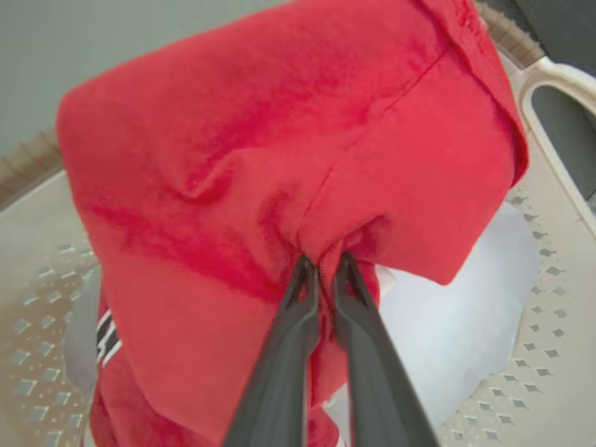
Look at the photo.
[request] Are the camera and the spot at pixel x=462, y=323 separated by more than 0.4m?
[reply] No
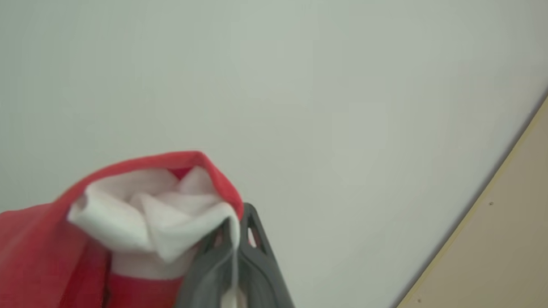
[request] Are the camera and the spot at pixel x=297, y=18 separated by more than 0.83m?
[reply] No
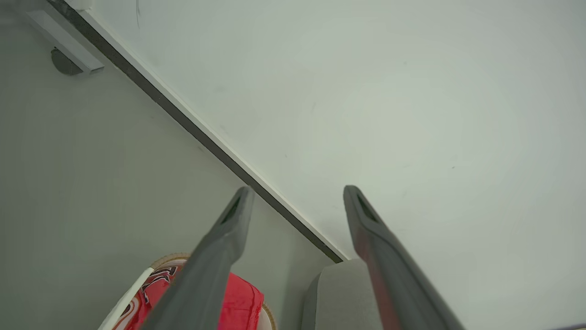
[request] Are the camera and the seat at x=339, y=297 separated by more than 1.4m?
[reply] No
